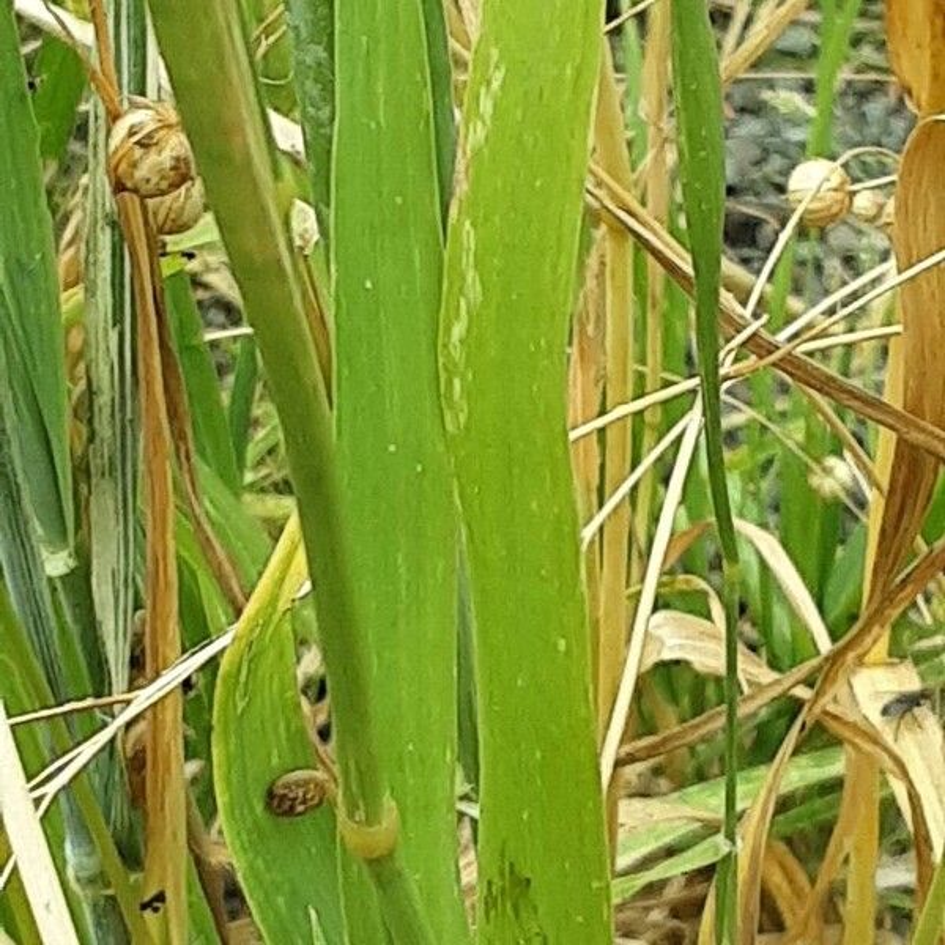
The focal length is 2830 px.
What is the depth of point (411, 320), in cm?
19.2
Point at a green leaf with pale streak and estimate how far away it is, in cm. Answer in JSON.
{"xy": [266, 755], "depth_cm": 22.8}
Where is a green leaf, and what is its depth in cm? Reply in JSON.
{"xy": [200, 381], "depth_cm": 30.3}
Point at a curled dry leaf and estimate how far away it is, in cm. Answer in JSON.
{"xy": [698, 648], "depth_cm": 32.6}
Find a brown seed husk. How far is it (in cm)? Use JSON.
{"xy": [150, 151], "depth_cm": 21.3}
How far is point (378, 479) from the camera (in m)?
0.20
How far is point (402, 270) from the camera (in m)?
0.19
